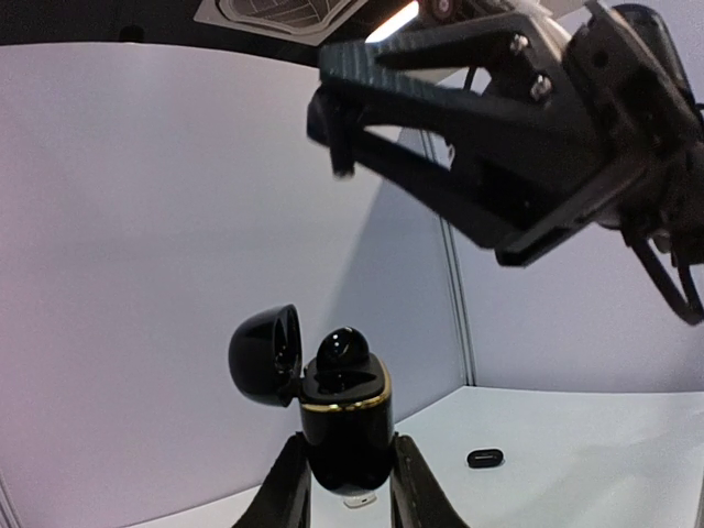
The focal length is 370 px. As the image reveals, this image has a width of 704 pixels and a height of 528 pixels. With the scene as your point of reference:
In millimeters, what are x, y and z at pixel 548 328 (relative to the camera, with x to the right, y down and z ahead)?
(524, 181, 882)

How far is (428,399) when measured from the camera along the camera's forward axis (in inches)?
38.30

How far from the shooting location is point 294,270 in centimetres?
78.3

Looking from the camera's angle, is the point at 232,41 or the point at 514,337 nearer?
the point at 514,337

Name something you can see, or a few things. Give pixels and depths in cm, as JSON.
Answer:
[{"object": "black earbud", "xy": [343, 347], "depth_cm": 8.8}, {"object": "black charging case", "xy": [347, 422], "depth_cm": 7.7}]

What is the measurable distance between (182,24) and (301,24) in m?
0.825

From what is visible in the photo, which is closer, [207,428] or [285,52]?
[207,428]

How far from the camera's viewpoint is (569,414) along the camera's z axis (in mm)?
674

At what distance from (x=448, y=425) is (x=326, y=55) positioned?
868mm

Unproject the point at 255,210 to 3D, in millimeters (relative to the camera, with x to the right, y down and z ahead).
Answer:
(-190, -100, 747)

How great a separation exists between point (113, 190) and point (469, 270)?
93.6cm

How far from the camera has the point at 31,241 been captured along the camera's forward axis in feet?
1.544

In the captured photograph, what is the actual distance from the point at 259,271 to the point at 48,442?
20.49 inches

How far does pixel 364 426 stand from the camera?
78mm

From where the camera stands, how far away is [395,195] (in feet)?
3.300

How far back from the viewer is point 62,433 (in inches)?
17.79

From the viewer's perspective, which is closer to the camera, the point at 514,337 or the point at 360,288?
the point at 360,288

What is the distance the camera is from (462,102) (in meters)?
0.087
